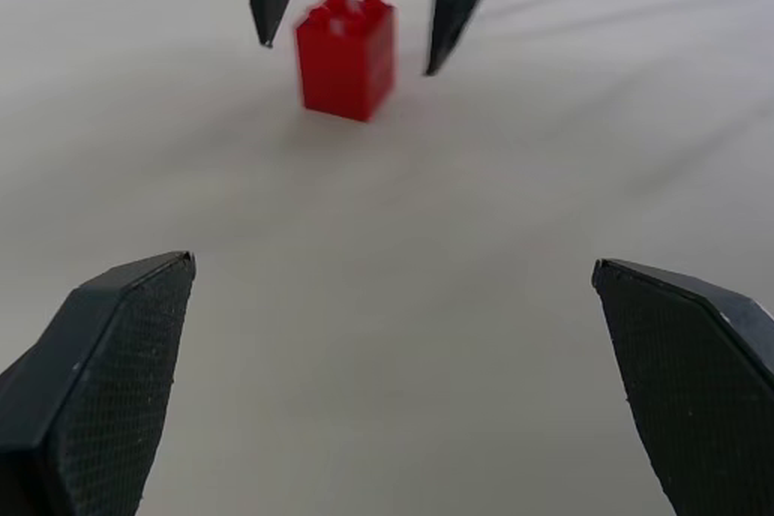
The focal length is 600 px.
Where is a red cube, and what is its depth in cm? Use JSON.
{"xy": [345, 35], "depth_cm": 25.0}
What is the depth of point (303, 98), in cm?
27.7
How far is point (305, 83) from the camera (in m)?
0.272
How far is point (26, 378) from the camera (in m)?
0.062
